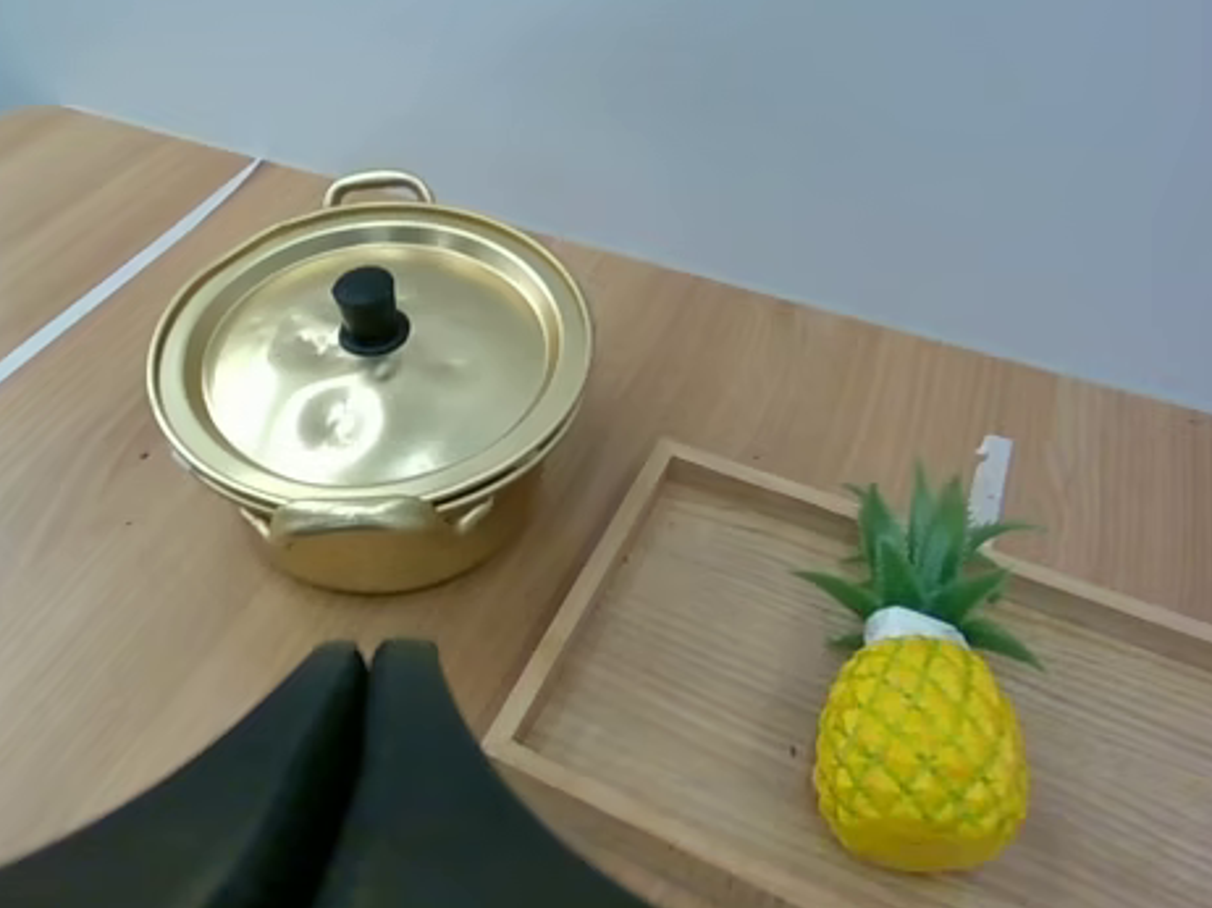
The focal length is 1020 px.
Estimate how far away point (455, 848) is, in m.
0.069
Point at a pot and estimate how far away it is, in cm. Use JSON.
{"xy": [371, 373], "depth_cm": 37.9}
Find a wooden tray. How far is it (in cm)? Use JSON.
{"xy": [1152, 898], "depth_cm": 30.2}
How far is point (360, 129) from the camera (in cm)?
59.8
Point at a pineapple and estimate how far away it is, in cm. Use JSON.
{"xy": [919, 772], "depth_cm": 27.5}
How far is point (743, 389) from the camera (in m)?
0.483
